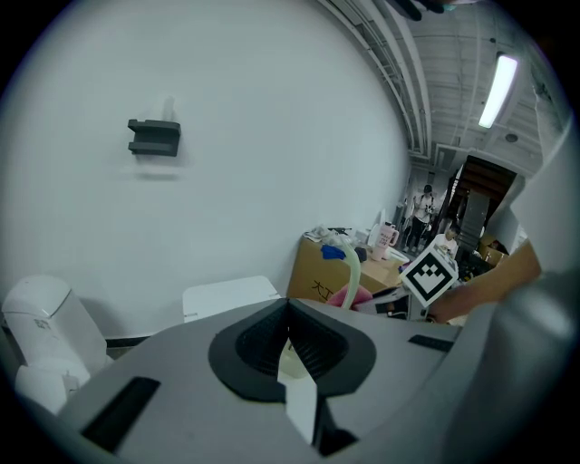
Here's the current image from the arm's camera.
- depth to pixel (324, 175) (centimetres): 82.6
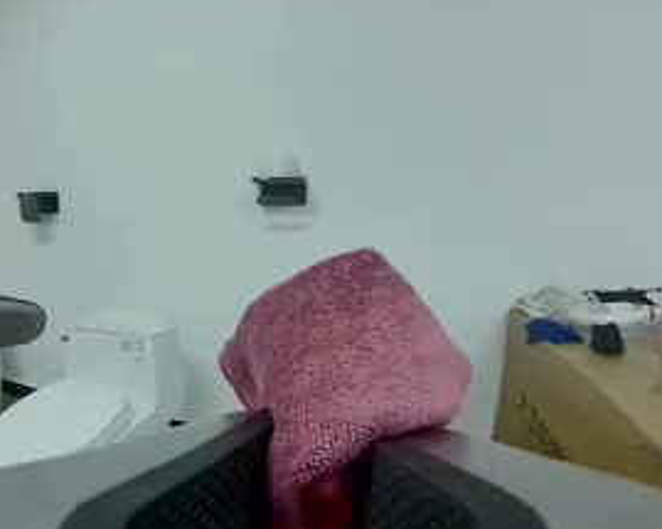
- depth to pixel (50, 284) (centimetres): 139.2
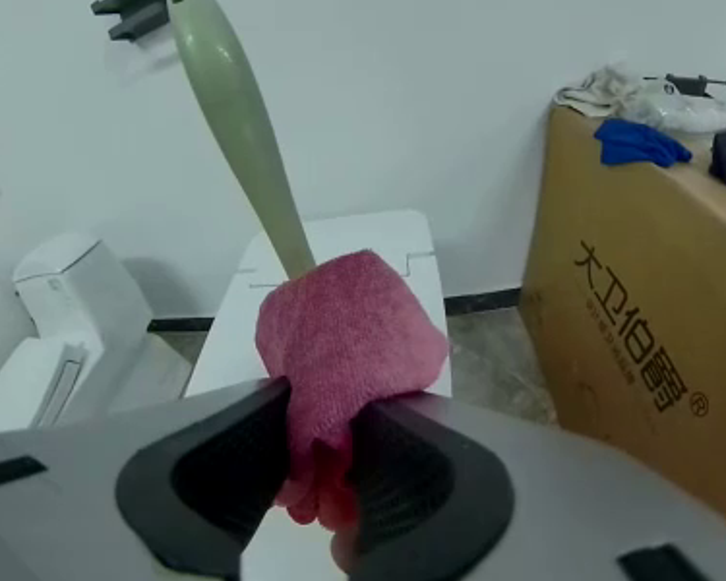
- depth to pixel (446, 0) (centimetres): 37.3
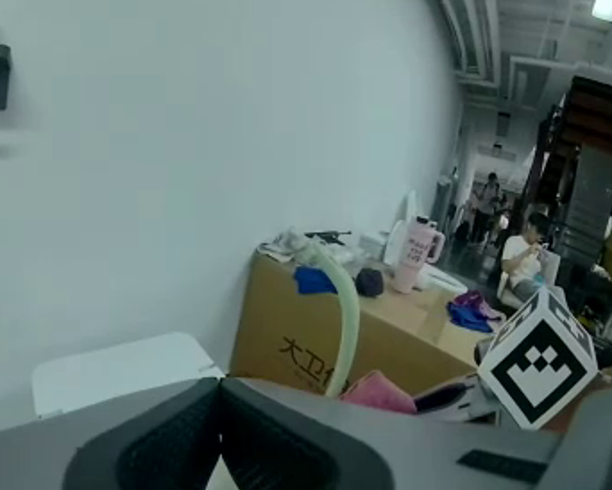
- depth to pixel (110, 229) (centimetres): 47.4
